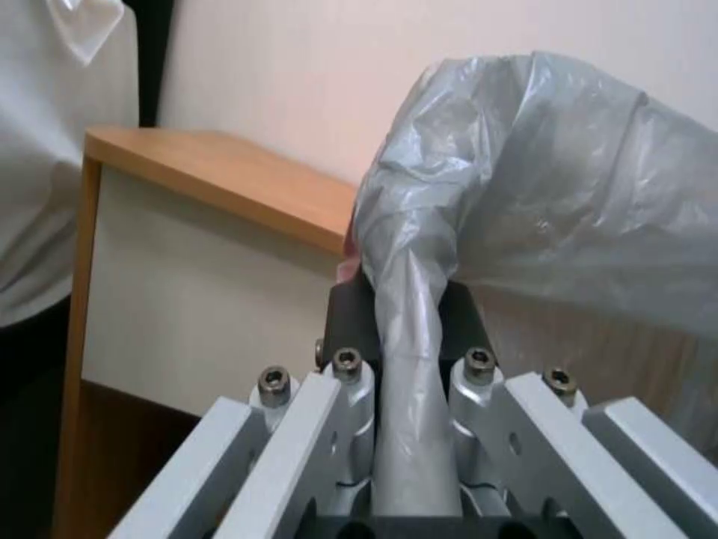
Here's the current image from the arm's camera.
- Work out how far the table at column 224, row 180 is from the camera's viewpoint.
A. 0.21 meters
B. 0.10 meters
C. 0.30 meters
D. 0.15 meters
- C.
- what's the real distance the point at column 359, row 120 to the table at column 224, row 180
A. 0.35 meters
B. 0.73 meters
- A.
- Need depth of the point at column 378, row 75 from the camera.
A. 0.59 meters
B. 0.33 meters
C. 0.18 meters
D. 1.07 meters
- A.
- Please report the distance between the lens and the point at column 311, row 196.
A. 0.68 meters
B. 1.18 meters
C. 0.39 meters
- C.
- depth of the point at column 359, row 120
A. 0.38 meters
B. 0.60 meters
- B.
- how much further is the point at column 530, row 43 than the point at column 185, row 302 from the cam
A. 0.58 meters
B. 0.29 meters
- B.
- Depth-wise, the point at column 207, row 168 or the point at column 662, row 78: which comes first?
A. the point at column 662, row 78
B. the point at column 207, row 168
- B.
